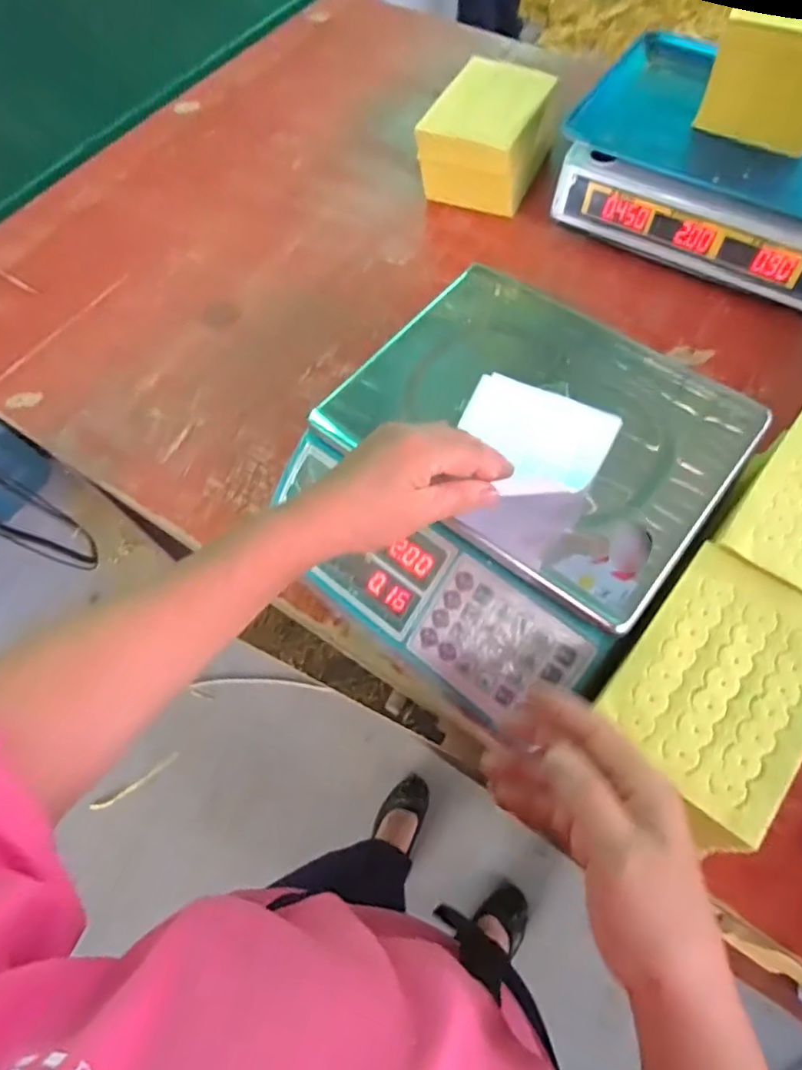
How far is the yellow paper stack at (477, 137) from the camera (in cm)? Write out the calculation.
Endpoints: (499, 61), (466, 210)
Real size ≈ 18.6 cm
Size in the image = √((499 - 466)² + (210 - 61)²) = 153 px
Focal length ≈ 600 px
Distance from the camera = focal length · real size / size in the image = 600 · 18.6 / 153 = 72.9 cm
